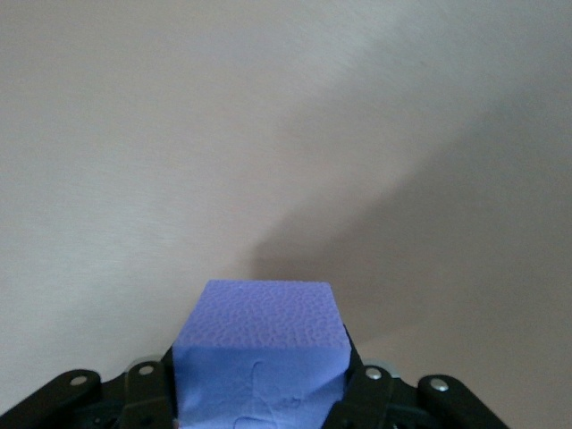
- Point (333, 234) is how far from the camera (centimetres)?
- approximately 19.8 cm
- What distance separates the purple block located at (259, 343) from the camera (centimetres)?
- approximately 11.4 cm
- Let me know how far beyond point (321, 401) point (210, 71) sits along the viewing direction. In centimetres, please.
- approximately 7.0 cm
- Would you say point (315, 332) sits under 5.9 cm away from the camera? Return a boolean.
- false
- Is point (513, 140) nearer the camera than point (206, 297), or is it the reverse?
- point (206, 297)
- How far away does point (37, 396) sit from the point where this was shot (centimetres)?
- approximately 9.8 cm
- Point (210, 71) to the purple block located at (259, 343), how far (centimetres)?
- approximately 14.2 cm
